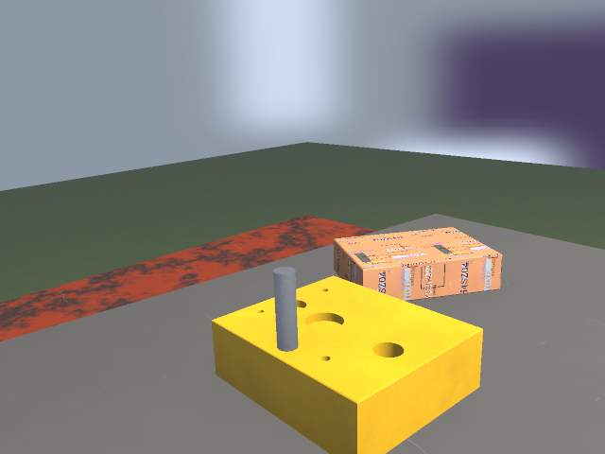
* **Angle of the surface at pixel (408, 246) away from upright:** 90°
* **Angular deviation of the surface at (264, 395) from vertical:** 0°
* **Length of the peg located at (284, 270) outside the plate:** 4cm
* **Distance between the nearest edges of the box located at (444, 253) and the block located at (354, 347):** 4cm
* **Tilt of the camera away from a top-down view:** 74°
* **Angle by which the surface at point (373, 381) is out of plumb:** 90°
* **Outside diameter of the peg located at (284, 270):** 1cm
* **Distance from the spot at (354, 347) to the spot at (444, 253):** 19cm
